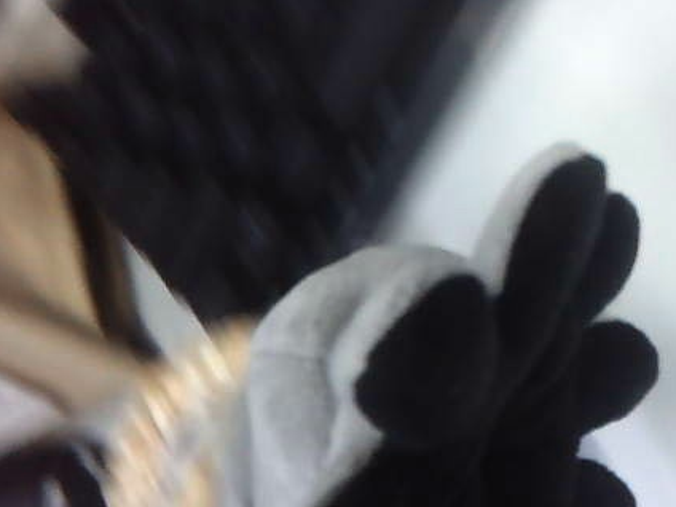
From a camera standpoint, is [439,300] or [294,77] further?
[294,77]

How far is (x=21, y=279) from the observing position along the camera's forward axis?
0.23 meters

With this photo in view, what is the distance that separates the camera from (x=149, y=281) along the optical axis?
0.877 feet

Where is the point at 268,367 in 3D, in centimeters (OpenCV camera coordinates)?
(-1.0, 1.7, 11.2)

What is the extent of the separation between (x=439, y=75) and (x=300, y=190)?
0.04 metres

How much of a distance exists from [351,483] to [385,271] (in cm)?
2.9

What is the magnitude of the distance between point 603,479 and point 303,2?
5.10 inches

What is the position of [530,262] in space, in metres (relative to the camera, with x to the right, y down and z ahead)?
(0.027, 0.001, 0.101)

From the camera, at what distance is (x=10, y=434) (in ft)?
0.88

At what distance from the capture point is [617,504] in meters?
0.12

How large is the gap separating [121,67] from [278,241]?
0.08 m

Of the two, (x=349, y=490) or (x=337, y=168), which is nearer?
(x=349, y=490)

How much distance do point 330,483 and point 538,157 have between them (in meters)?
0.11

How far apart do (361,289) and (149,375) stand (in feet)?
0.54

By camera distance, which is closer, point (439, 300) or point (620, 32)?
point (439, 300)

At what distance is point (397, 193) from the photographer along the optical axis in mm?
196

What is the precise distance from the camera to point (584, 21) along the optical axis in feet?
0.56

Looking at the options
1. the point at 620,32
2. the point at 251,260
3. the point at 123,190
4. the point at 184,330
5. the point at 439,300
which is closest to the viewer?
the point at 439,300

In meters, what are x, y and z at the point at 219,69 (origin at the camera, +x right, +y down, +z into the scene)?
(-0.032, -0.050, 0.201)

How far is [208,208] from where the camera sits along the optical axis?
0.21m

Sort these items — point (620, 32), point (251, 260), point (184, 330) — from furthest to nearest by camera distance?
point (184, 330), point (251, 260), point (620, 32)

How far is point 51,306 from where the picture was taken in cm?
23.8

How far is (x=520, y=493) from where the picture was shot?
0.373 feet
